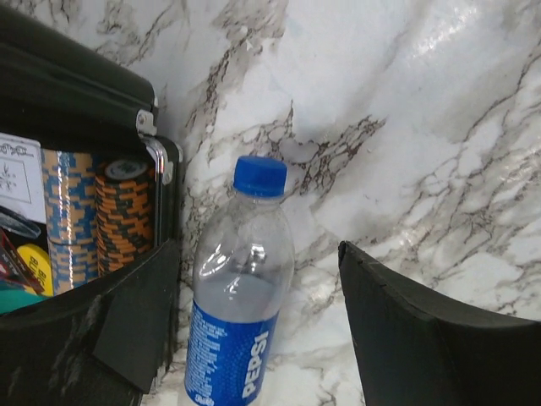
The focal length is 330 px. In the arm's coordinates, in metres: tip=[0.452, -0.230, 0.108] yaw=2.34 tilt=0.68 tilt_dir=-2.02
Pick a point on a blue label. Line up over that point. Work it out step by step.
Blue label: at (228, 353)
Where the gripper would land: (296, 205)
Gap right in the picture ≈ -0.030 m
Gap up in the picture ≈ -0.083 m
Picture right, in the arm's axes = (cos(yaw), sin(yaw)) = (cos(2.34), sin(2.34)) = (-0.696, 0.718)
Picture up, in the arm's axes = (-sin(yaw), cos(yaw)) = (-0.718, -0.696)
Move = gap right * picture right + gap up * picture up = -0.030 * (-0.696, 0.718) + (-0.083) * (-0.718, -0.696) = (0.080, 0.036) m
Target = tip + move = (0.452, -0.230) + (0.080, 0.036) = (0.532, -0.194) m
Distance to move = sqrt(0.080^2 + 0.036^2) = 0.088 m
Lined up already (within 0.02 m)? 0.088 >= 0.02, so no
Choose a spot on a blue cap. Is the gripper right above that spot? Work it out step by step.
Blue cap: at (259, 177)
Where the gripper would land: (296, 205)
Gap right in the picture ≈ -0.012 m
Gap up in the picture ≈ 0.026 m
Picture right, in the arm's axes = (cos(yaw), sin(yaw)) = (cos(2.34), sin(2.34)) = (-0.696, 0.718)
Picture up, in the arm's axes = (-sin(yaw), cos(yaw)) = (-0.718, -0.696)
Move = gap right * picture right + gap up * picture up = -0.012 * (-0.696, 0.718) + 0.026 * (-0.718, -0.696) = (-0.010, -0.027) m
Target = tip + move = (0.452, -0.230) + (-0.010, -0.027) = (0.442, -0.257) m
Distance to move = sqrt((-0.010)^2 + (-0.027)^2) = 0.029 m
Lined up (within 0.02 m)? 0.029 >= 0.02, so no
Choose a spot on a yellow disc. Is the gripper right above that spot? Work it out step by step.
Yellow disc: at (35, 257)
Where the gripper would land: (296, 205)
Gap right in the picture ≈ -0.220 m
Gap up in the picture ≈ -0.053 m
Picture right, in the arm's axes = (cos(yaw), sin(yaw)) = (cos(2.34), sin(2.34)) = (-0.696, 0.718)
Picture up, in the arm's axes = (-sin(yaw), cos(yaw)) = (-0.718, -0.696)
Move = gap right * picture right + gap up * picture up = -0.220 * (-0.696, 0.718) + (-0.053) * (-0.718, -0.696) = (0.191, -0.121) m
Target = tip + move = (0.452, -0.230) + (0.191, -0.121) = (0.643, -0.351) m
Distance to move = sqrt(0.191^2 + (-0.121)^2) = 0.226 m
Lined up (within 0.02 m)? 0.226 >= 0.02, so no
